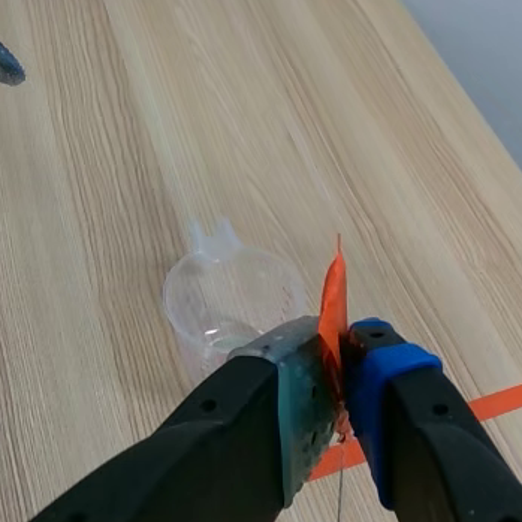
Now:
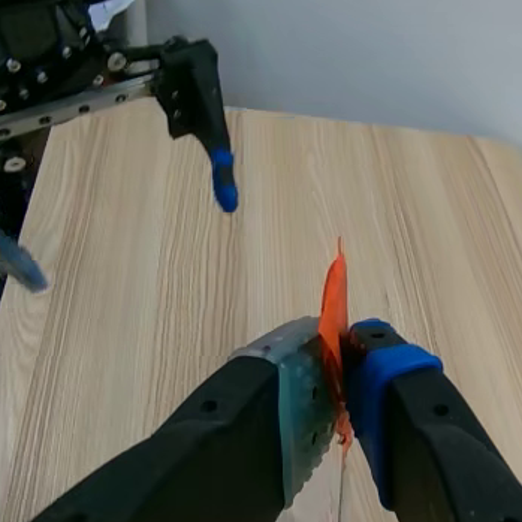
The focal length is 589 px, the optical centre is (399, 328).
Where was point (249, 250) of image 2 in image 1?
[142, 106]
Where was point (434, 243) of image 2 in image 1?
[322, 80]
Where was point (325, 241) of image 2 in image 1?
[217, 91]
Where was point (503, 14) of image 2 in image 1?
out of view
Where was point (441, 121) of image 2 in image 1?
out of view
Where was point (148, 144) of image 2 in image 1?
[0, 10]
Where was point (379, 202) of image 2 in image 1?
[260, 48]
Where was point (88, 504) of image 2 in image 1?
on the gripper
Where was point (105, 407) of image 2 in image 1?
[44, 263]
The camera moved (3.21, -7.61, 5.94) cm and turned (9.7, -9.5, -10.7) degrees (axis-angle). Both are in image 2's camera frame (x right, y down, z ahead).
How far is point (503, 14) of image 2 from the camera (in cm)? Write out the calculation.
Same point in image 1: out of view, so can't triangulate
Depth ≈ 72.6 cm
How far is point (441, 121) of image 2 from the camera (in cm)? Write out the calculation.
Same point in image 1: out of view, so can't triangulate
Depth ≈ 85.3 cm
